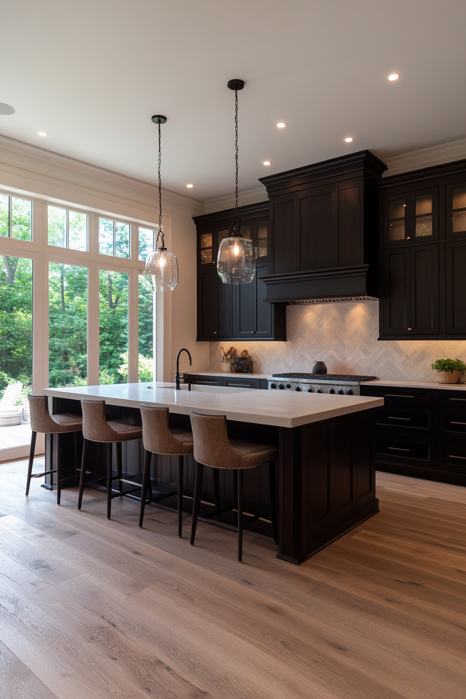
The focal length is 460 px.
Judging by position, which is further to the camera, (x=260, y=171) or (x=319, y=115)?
(x=260, y=171)

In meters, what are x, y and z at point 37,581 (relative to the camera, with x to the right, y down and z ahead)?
(-1.05, 1.25, 2.45)

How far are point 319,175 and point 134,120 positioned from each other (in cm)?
211

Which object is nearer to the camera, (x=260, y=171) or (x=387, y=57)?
(x=387, y=57)

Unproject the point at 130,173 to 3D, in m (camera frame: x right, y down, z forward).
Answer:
(-1.26, -2.16, 5.62)

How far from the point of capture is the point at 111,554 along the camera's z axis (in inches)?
109

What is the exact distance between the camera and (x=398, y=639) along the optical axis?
1.95m

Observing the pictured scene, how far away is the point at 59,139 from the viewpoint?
467 cm

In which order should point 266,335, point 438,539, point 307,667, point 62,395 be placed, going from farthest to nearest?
point 266,335
point 62,395
point 438,539
point 307,667

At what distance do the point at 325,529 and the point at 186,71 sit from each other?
3412 millimetres

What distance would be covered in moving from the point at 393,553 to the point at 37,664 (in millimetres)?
2004

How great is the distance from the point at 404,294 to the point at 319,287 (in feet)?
3.01

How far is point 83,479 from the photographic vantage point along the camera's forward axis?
361 centimetres

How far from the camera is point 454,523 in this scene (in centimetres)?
327

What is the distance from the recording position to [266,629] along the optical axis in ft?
6.61

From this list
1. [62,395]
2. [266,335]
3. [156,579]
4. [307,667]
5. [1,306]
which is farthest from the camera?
[266,335]

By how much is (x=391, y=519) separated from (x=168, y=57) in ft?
12.2

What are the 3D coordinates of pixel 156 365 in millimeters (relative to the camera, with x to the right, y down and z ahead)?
(-1085, 224, 6461)

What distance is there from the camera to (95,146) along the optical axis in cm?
481

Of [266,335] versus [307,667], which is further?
[266,335]

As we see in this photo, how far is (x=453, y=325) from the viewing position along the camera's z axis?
455 centimetres

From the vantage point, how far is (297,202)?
17.6ft

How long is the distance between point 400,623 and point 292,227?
4.27 m
